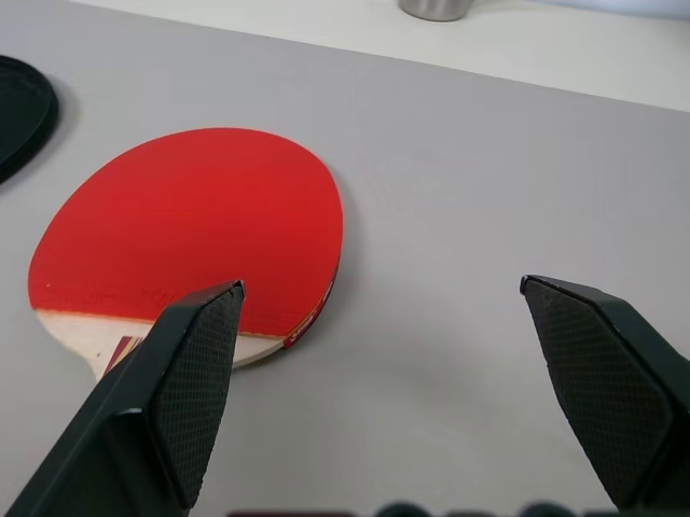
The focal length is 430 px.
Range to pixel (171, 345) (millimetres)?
68 mm
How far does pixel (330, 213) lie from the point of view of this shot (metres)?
0.226 m
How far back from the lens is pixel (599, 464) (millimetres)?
74 mm
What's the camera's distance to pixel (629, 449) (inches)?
2.6 in
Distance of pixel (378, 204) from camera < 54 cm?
yes
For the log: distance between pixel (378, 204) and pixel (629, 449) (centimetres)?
20.9 cm
